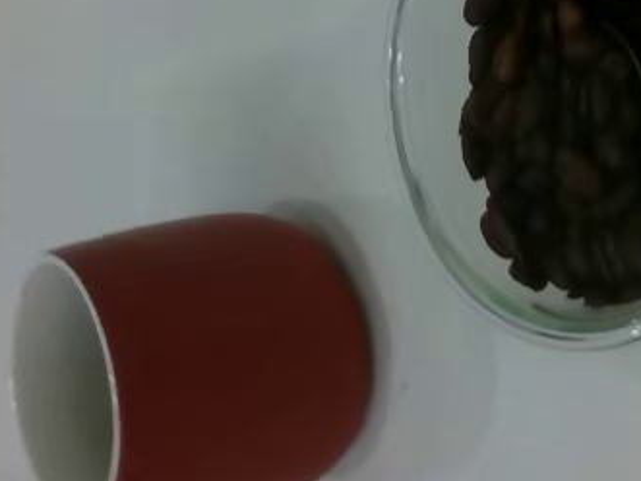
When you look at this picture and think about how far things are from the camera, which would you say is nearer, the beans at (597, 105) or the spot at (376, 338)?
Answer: The beans at (597, 105), I think.
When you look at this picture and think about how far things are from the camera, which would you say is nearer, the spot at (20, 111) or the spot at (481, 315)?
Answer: The spot at (481, 315), I think.
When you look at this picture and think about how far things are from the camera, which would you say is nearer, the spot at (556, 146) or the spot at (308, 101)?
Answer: The spot at (556, 146), I think.
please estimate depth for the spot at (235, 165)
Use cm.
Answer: I'd estimate 42.2 cm.
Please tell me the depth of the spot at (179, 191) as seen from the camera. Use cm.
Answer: It's roughly 45.7 cm from the lens.
